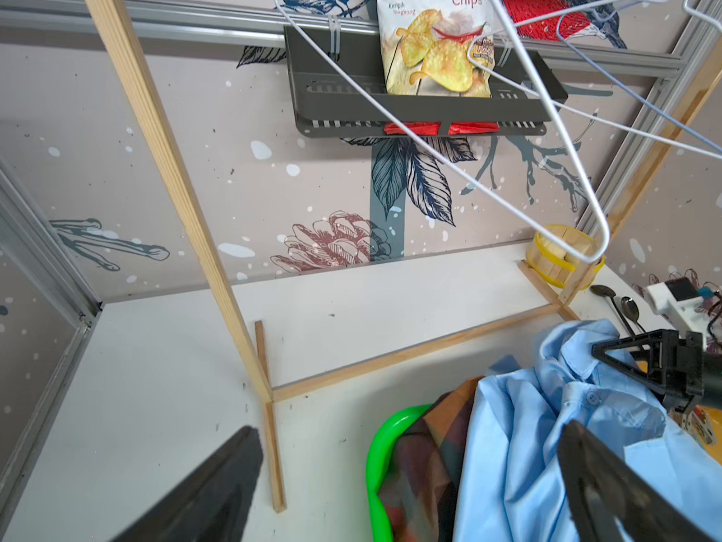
- What is the two-direction offset between the gripper axis and the light blue shirt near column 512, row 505, in mm?
= right 101; down 225
- Along the approach axis, how far is the green basket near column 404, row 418 ahead of the jaws, in mm? Just the number.
= 192
- Approach-axis distance from fingertips to the light blue shirt, please. Report lengths in mm. Just the number.
= 95
